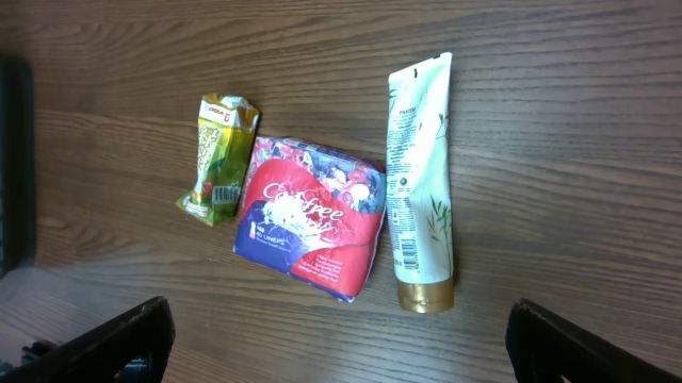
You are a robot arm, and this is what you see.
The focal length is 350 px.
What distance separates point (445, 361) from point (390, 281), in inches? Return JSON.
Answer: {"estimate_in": 4}
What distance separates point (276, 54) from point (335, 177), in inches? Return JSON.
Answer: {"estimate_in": 7}
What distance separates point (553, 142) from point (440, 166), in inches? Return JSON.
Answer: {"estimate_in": 4}
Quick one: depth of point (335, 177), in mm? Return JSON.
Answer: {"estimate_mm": 294}
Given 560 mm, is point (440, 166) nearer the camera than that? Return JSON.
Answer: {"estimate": true}
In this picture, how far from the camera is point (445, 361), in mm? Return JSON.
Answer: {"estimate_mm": 325}
